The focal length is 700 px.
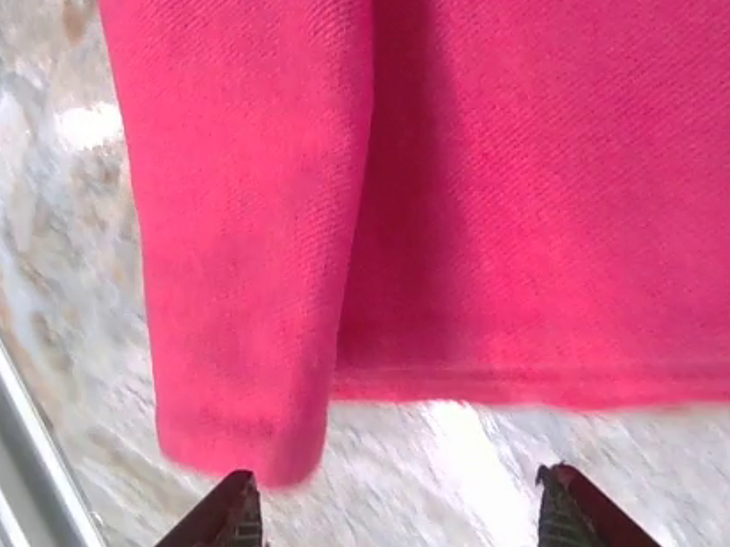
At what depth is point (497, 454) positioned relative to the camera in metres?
0.18

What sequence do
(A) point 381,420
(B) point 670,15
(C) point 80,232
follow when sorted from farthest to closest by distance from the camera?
(C) point 80,232 → (A) point 381,420 → (B) point 670,15

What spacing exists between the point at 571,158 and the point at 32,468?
23.2cm

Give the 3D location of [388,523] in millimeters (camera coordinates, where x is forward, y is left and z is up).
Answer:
(197, -7, -70)

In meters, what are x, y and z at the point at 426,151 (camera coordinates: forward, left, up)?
(0.143, -0.013, 0.025)

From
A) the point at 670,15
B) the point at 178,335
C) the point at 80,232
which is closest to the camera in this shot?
the point at 670,15

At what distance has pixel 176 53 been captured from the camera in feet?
0.49

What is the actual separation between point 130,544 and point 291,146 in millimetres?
181

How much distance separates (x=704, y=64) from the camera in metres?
0.12

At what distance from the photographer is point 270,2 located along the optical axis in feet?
0.45

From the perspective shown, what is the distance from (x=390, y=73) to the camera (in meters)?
0.14

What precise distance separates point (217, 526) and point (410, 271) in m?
0.09

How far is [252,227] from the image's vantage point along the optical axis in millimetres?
140

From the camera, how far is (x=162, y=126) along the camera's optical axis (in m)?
0.15

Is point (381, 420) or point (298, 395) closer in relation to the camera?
point (298, 395)

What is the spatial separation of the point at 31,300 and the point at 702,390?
0.21 metres

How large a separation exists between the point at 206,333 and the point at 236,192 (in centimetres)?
3.2

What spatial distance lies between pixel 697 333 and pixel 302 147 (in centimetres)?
8.7

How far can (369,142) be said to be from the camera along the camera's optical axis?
0.14 m

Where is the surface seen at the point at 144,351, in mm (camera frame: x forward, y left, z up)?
(224, 70, -25)

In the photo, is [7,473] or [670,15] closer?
[670,15]

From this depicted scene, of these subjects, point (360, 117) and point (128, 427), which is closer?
point (360, 117)

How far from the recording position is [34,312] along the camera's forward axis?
243 mm
